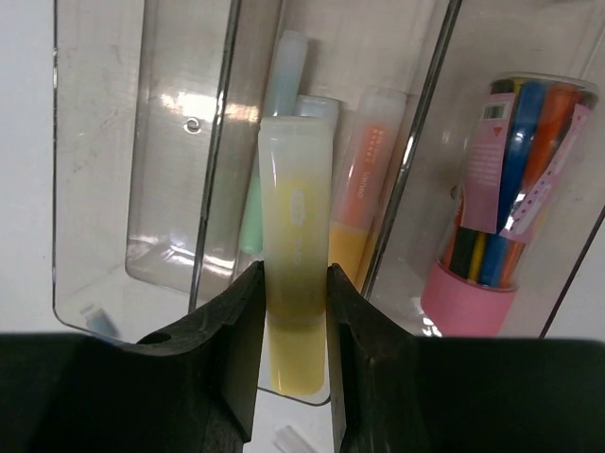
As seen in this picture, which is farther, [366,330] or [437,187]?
[437,187]

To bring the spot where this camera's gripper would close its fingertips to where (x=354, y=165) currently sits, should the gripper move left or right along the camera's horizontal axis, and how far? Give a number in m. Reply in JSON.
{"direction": "right", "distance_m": 0.028}

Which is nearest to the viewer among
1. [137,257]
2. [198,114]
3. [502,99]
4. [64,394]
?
[64,394]

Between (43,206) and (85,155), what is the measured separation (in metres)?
0.052

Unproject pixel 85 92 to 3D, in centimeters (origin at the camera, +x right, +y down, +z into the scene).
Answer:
(-13.7, -8.0, 22.2)

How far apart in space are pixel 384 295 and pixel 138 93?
0.626 feet

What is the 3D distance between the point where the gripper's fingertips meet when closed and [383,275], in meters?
0.091

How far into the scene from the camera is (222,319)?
0.288 feet

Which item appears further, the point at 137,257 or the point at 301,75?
the point at 137,257

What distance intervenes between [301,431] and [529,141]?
240 mm

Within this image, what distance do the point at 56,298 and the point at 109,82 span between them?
0.536 ft

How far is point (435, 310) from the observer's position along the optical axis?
18.9 centimetres

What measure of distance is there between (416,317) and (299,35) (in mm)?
176

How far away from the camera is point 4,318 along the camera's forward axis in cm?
28.3

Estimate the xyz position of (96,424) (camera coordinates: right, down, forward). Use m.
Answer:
(-0.022, 0.021, 0.038)

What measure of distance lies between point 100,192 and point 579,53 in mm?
281

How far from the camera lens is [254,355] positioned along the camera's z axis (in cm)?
11.1

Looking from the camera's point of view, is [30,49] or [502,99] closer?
[502,99]

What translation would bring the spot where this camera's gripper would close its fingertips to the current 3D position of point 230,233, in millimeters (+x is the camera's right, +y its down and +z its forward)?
(-44, -13, 82)

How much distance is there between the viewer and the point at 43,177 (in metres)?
0.243

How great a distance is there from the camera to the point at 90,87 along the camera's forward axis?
22.1cm

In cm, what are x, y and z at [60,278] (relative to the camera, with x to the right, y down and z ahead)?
(-18.0, 4.0, 26.4)

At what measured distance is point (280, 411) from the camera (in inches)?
10.48

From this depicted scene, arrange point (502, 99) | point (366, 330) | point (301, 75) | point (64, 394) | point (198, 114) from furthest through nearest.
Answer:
point (198, 114) → point (301, 75) → point (502, 99) → point (366, 330) → point (64, 394)

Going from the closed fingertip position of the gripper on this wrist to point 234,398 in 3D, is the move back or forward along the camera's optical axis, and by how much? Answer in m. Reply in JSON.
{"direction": "back", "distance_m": 0.065}

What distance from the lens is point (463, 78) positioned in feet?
0.617

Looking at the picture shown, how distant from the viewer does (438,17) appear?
0.597 ft
